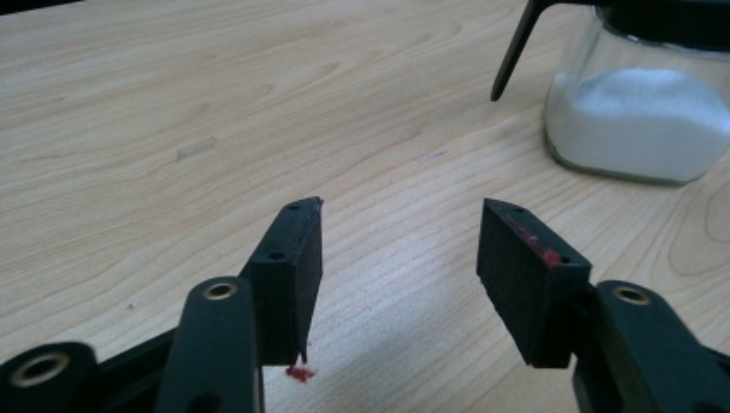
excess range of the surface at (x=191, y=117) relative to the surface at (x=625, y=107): 0.06m
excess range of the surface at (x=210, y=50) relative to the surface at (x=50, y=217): 0.11m
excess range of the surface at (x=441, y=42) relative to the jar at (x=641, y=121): 0.13m
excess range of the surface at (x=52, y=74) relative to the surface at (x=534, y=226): 0.17m
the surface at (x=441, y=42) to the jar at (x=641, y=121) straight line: 0.17m
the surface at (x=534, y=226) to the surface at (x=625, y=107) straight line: 0.12m
